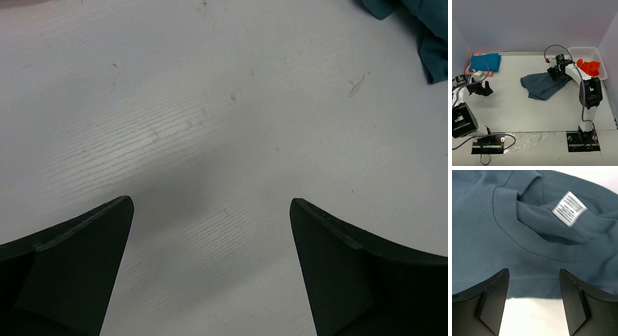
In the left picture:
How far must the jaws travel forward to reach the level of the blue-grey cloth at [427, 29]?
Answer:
22 cm in the pointing direction.
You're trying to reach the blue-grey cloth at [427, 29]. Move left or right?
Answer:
Looks like right.
